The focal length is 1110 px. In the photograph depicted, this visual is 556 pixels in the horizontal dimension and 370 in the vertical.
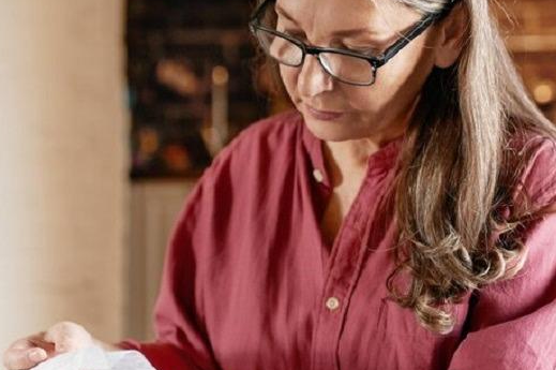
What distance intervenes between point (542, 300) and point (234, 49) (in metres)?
3.33

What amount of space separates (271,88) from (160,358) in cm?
45

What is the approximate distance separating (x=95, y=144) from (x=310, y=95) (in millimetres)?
2124

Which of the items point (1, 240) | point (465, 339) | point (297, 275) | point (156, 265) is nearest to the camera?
point (465, 339)

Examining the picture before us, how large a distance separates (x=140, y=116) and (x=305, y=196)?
3.04 metres

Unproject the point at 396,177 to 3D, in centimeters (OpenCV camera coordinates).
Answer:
(15, -1, 141)

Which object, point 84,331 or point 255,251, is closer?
point 84,331

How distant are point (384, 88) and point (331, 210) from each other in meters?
0.23

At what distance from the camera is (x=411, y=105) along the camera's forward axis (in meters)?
1.44

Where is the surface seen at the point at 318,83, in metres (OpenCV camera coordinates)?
(0.05, -0.12, 1.33)

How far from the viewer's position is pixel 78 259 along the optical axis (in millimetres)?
3192

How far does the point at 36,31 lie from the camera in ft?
9.60

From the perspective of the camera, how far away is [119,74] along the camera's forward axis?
3.75 meters

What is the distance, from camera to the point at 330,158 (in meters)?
1.54

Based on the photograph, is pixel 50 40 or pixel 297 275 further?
pixel 50 40

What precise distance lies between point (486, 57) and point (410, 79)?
9 centimetres

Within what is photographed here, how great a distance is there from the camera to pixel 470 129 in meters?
1.36

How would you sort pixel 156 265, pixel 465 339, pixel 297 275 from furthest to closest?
1. pixel 156 265
2. pixel 297 275
3. pixel 465 339

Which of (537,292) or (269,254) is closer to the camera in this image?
(537,292)

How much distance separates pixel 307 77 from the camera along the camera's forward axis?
1329mm

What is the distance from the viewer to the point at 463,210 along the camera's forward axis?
1308 mm

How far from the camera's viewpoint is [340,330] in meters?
1.39

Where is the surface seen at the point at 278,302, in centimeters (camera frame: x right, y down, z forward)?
(0, 16, 147)
